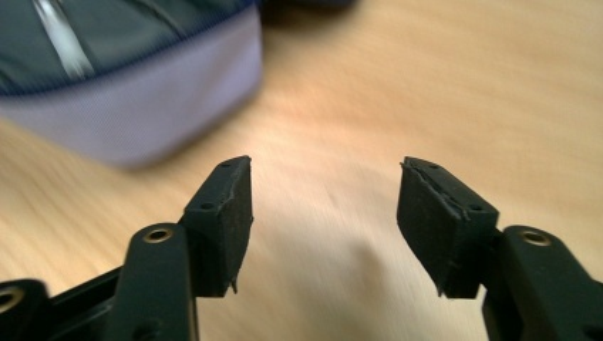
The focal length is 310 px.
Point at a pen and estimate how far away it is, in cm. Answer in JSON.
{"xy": [64, 43], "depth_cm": 17.3}
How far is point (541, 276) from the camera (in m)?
0.06
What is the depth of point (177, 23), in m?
0.18
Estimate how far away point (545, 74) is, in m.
0.18
